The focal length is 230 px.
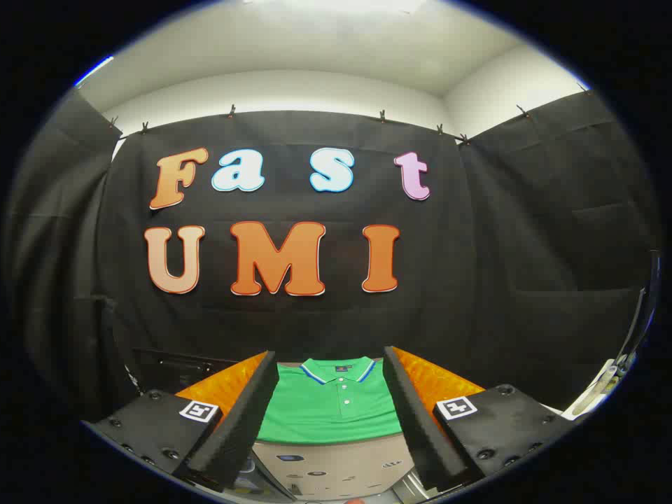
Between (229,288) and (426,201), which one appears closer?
(229,288)

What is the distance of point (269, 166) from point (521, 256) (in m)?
1.27

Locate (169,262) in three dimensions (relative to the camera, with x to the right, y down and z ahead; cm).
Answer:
(-72.9, 4.9, 79.0)

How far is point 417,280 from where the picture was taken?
95.7 centimetres

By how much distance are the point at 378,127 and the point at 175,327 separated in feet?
4.98

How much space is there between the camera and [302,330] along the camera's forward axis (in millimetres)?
864

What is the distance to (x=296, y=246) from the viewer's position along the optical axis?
88.5cm

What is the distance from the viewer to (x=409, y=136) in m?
1.04

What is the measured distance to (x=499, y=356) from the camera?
0.80 m

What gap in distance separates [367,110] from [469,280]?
1225mm

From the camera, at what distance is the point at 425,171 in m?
1.02

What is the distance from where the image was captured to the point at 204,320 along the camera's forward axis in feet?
2.61

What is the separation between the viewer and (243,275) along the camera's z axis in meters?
0.84

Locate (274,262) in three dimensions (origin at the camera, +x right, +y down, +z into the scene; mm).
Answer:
(-241, 49, 866)

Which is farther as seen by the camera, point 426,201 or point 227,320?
point 426,201

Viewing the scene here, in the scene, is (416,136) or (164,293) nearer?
(164,293)

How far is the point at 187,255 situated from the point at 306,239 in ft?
1.72
